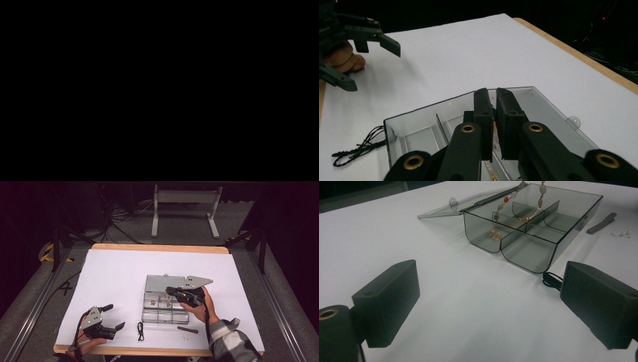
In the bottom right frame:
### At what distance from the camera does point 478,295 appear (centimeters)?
16.2

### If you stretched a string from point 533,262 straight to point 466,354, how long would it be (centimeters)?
11.3

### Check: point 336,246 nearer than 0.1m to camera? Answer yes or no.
no

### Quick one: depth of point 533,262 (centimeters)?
17.6

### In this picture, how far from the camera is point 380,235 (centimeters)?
25.5

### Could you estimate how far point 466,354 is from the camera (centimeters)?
11.9

